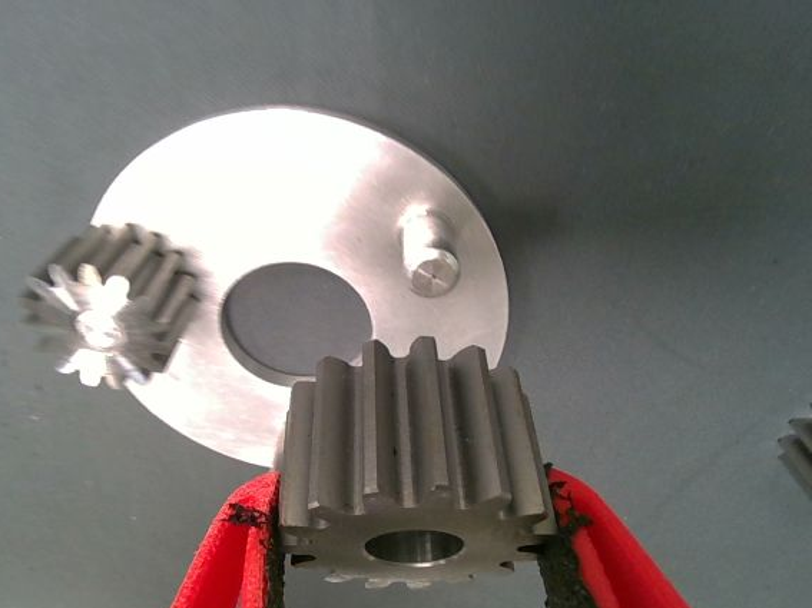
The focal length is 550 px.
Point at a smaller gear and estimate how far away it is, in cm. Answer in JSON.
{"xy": [116, 321], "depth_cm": 14.7}
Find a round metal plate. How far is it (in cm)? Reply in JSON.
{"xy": [254, 189], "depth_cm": 15.3}
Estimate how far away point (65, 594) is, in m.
0.293
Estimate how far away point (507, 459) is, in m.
0.080
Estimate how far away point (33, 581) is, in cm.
28.7
